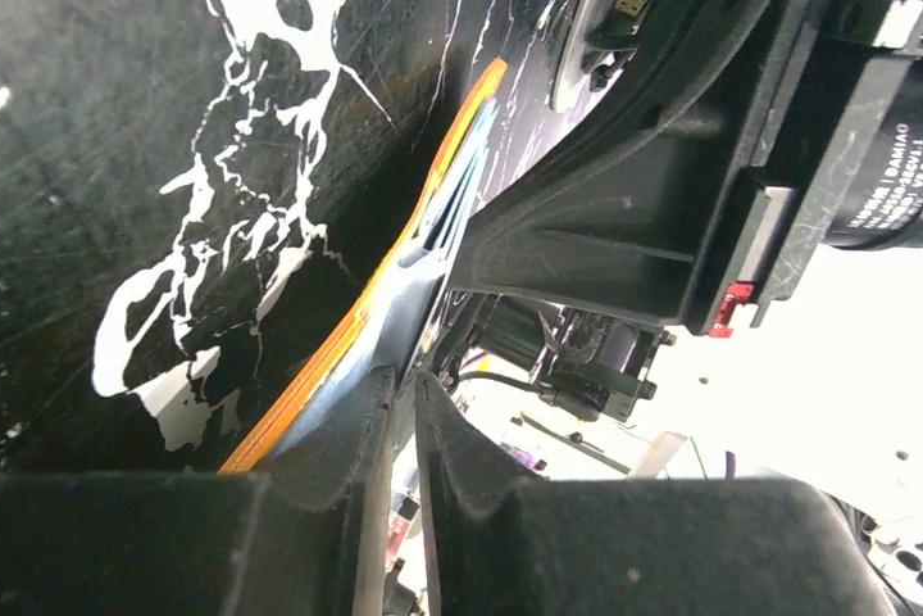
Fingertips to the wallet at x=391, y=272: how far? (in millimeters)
38 millimeters.

